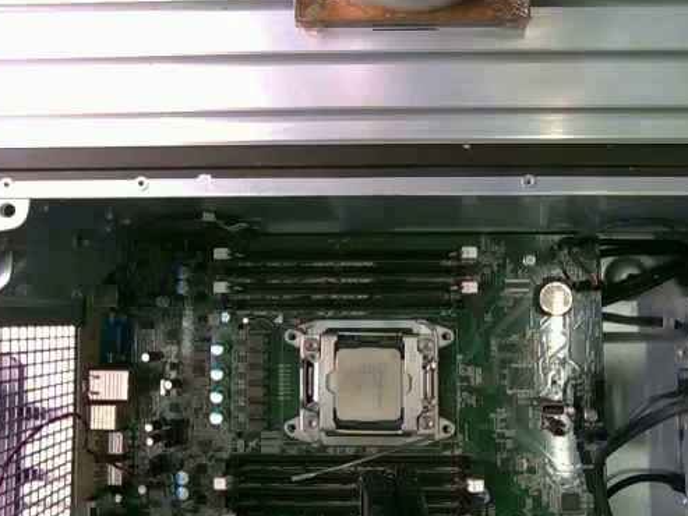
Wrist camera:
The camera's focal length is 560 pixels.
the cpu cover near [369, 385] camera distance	0.33 m
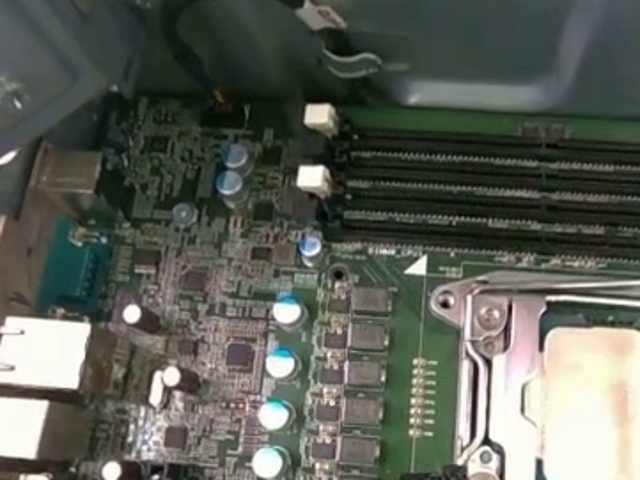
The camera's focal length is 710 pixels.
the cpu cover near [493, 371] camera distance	0.19 m
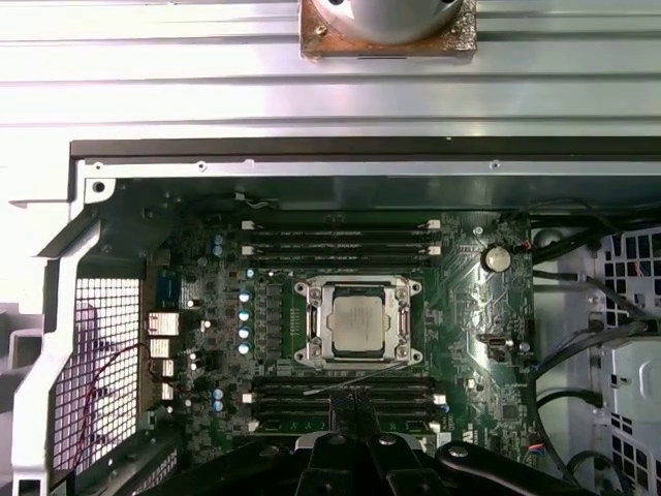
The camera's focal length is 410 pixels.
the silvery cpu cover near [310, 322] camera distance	0.33 m
